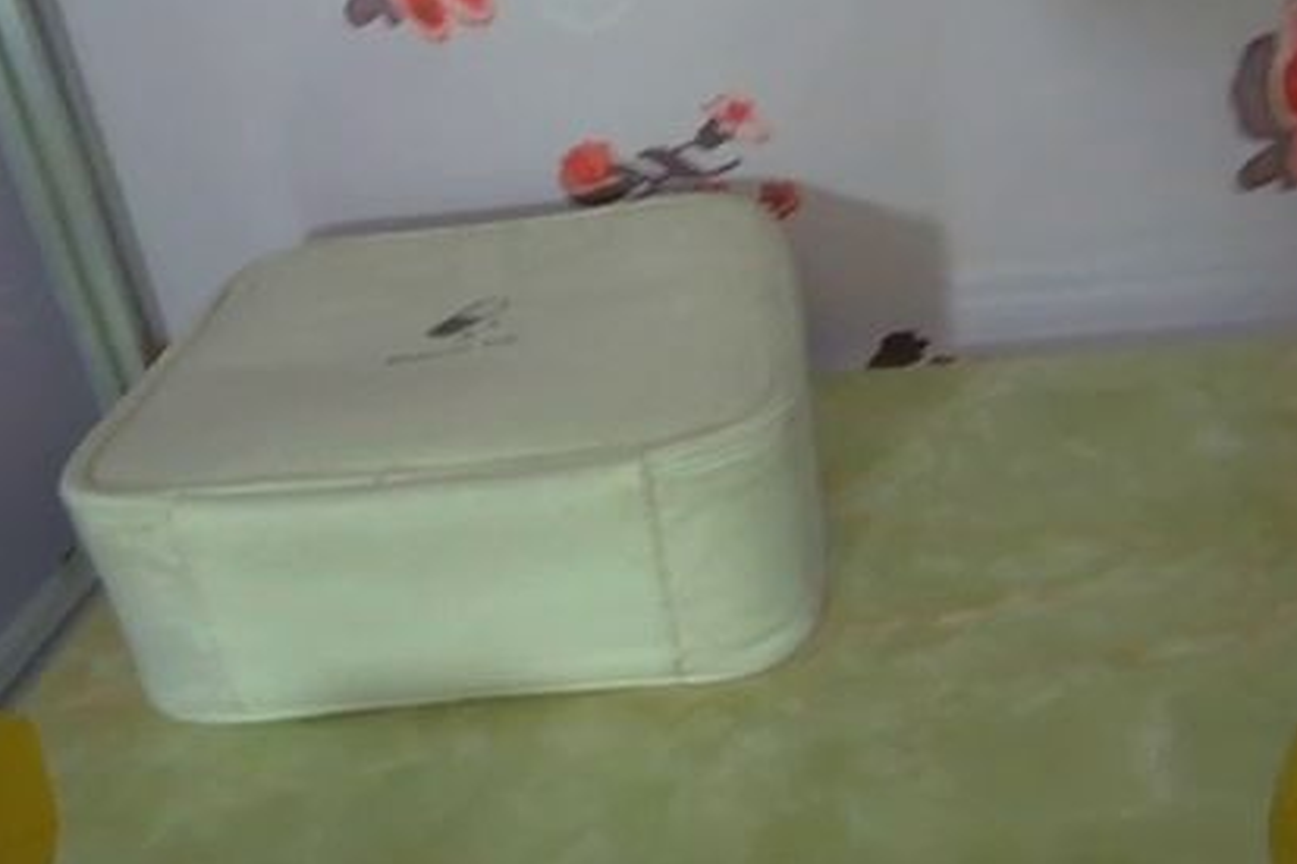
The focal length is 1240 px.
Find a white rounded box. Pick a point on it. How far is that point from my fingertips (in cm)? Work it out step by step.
Where the fingertips would meet: pixel (658, 705), depth ~ 9.5 cm
White rounded box: pixel (460, 463), depth ~ 39.1 cm
Forward = object depth - fingertip depth = 39.1 - 9.5 = 29.6 cm
Right of the fingertips ~ -5.9 cm
Down from the fingertips ~ 1.6 cm
Straight-line distance = sqrt(forward**2 + right**2 + down**2) = sqrt(29.6**2 + (-5.9)**2 + 1.6**2) = 30.2 cm
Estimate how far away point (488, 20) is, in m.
0.580
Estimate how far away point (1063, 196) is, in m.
0.578
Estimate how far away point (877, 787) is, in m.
0.360
